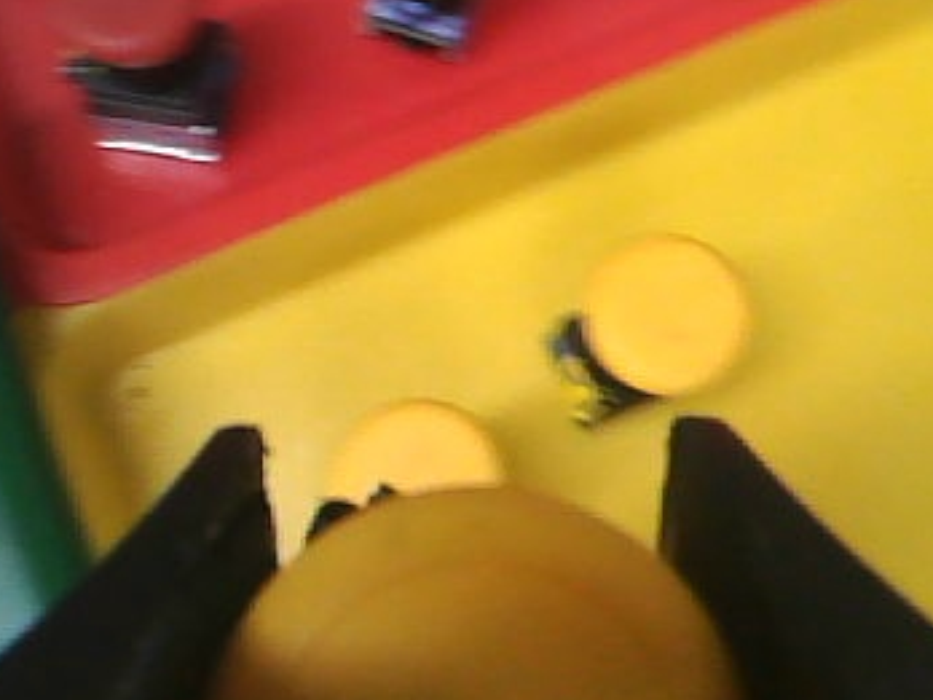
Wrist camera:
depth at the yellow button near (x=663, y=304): 12.0 in.
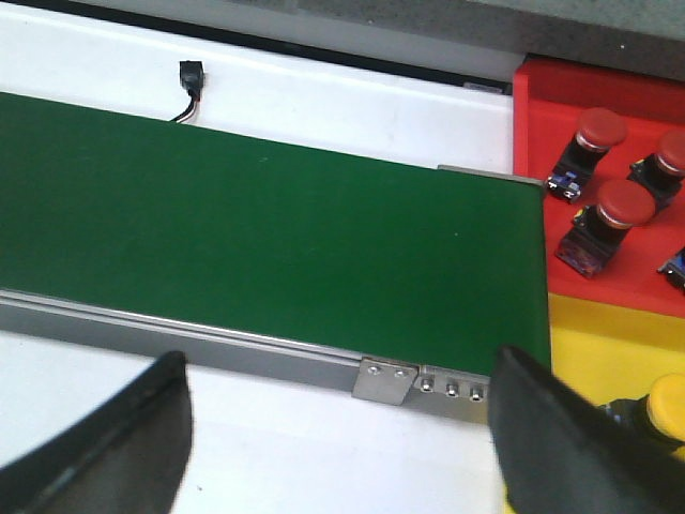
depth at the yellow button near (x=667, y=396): 11.4 in.
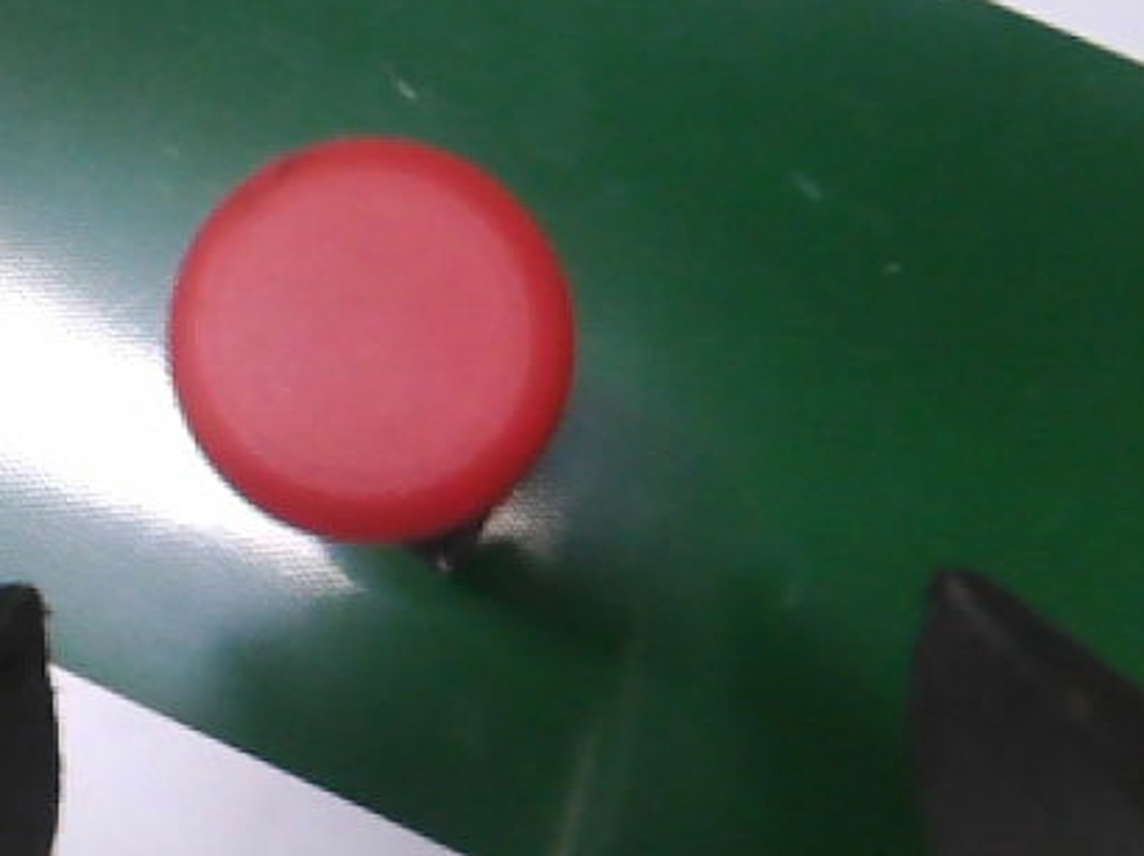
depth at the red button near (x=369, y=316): 4.0 in.
